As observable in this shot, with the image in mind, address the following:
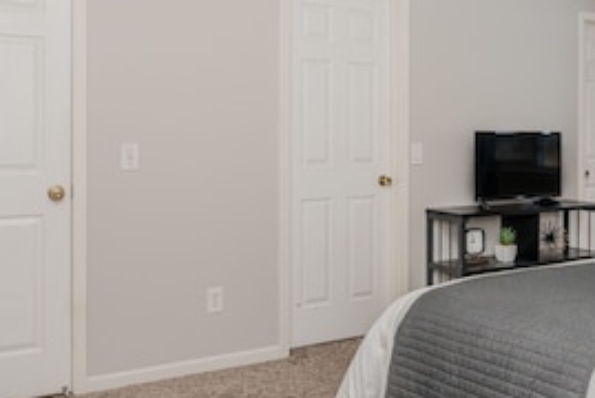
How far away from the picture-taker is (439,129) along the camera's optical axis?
14.0 feet

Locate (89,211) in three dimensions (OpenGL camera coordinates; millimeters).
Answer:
(-923, -43, -3359)

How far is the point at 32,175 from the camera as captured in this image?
3.25 m

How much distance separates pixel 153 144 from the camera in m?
3.48

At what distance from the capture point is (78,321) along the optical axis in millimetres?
3378

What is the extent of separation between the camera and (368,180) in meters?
4.17

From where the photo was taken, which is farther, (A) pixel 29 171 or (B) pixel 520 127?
(B) pixel 520 127

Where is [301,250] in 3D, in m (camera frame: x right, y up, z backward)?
(0.03, -0.27, -4.00)

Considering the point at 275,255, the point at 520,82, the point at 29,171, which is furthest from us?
the point at 520,82

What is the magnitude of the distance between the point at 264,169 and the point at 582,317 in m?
2.27

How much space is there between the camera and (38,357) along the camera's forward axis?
131 inches

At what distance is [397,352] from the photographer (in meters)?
1.97

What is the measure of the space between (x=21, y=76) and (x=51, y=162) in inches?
15.6

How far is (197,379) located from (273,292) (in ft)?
1.86

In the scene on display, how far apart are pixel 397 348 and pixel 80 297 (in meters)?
1.85

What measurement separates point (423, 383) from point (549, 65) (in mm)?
3425

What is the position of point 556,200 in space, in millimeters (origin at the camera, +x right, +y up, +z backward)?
(1686, -4, -4626)

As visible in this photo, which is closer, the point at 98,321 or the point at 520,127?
the point at 98,321

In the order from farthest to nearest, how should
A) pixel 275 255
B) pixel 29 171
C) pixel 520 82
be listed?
1. pixel 520 82
2. pixel 275 255
3. pixel 29 171

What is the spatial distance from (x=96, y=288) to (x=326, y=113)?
58.8 inches

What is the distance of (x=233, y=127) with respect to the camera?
3.66 metres

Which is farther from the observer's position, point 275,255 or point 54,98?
point 275,255

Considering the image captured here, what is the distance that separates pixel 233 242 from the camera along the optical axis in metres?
3.71
